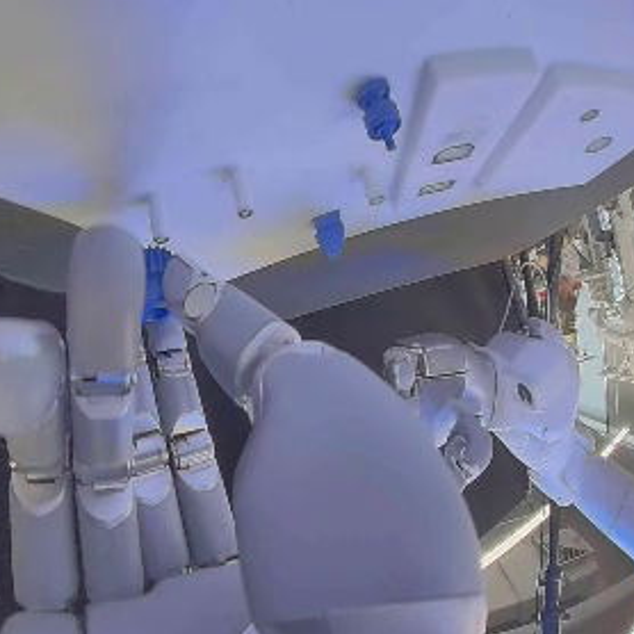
What is the distance between the camera and the spot at pixel (252, 37)? No need to be exact.
0.08 metres.
From where the camera sits, does the spot at pixel (147, 60) lie nearer than the spot at pixel (404, 238)? Answer yes or no.
Yes.
Estimate the true distance between the spot at pixel (436, 78) and the spot at pixel (404, 238). No need to be exact.
0.23 metres.
distance camera the spot at pixel (306, 236)
No need to be exact.
0.25 metres.
Find which of the spot at pixel (436, 78) and the spot at pixel (183, 192) lies farther from the camera.
The spot at pixel (183, 192).
